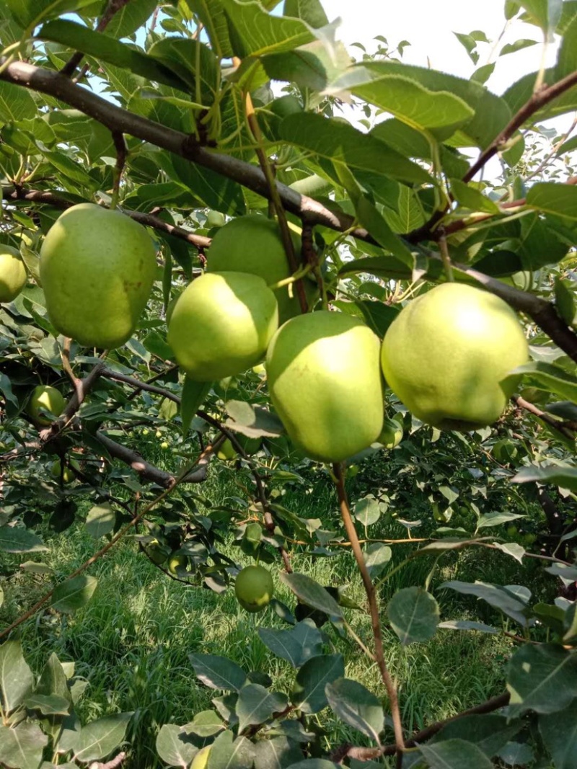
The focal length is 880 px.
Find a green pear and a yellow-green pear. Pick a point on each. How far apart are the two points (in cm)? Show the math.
Green pear: at (326, 383), depth ≈ 53.3 cm
Yellow-green pear: at (454, 357), depth ≈ 51.1 cm
Difference in the image plane ≈ 7.6 cm
Depth difference = 53.3 - 51.1 = 2.2 cm
Distance = sqrt(difference in the image plane^2 + depth difference^2) = sqrt(7.6^2 + 2.2^2) = 7.9 cm
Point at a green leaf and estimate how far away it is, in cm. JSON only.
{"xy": [110, 52], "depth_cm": 55.8}
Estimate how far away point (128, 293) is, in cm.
59.8
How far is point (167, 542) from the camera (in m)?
1.23
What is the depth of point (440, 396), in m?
0.52
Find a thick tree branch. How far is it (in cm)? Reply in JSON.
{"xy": [150, 468], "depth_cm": 116.3}
